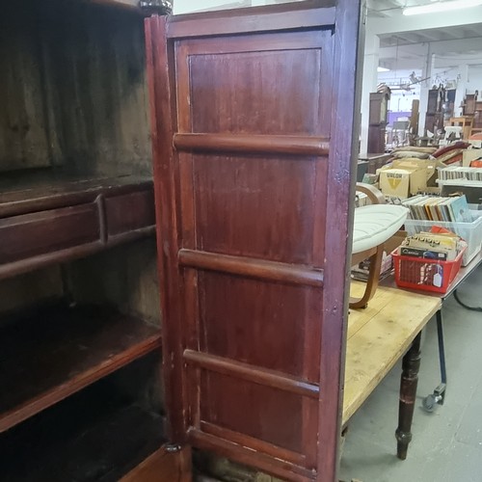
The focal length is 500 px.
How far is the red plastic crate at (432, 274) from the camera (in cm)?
207.2
